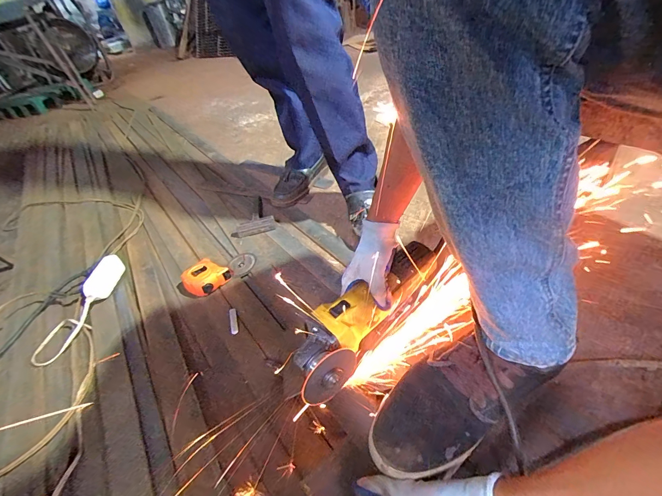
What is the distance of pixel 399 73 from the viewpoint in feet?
0.70

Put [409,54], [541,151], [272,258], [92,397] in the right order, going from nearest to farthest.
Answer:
[409,54]
[541,151]
[92,397]
[272,258]

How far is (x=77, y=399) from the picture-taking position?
54.7cm

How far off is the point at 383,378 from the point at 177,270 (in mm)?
597

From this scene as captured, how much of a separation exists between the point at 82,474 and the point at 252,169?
3.152 feet

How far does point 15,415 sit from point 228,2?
2.967 ft

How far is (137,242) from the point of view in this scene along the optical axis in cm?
93.8

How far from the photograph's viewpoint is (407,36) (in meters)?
0.20

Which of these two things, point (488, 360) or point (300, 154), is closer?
point (488, 360)

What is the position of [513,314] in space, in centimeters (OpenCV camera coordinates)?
(16.5, 6.0, 30.2)

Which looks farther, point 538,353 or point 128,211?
point 128,211

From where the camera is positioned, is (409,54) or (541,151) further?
(541,151)

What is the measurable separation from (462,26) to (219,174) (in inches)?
48.23

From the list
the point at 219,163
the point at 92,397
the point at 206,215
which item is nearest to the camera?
the point at 92,397

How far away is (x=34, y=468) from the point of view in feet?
1.60

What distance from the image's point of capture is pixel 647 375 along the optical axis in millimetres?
449

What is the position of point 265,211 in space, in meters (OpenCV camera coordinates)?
(-0.194, -0.107, 0.983)

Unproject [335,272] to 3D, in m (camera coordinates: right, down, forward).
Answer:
(0.010, 0.052, 0.721)

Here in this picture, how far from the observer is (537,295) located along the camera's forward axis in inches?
12.24

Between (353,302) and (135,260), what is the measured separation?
661 mm

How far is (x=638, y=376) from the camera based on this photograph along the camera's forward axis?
17.68 inches

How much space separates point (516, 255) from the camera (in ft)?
0.91

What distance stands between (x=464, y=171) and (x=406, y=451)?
290 millimetres
